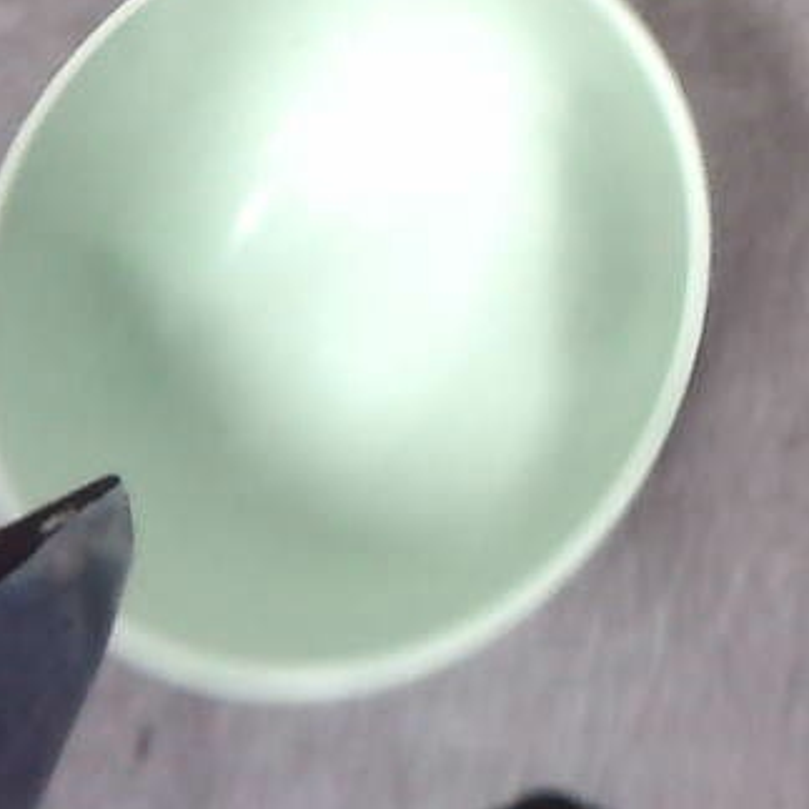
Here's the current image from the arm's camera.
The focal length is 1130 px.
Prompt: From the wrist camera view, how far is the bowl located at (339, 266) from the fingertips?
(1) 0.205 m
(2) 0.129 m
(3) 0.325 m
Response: 2

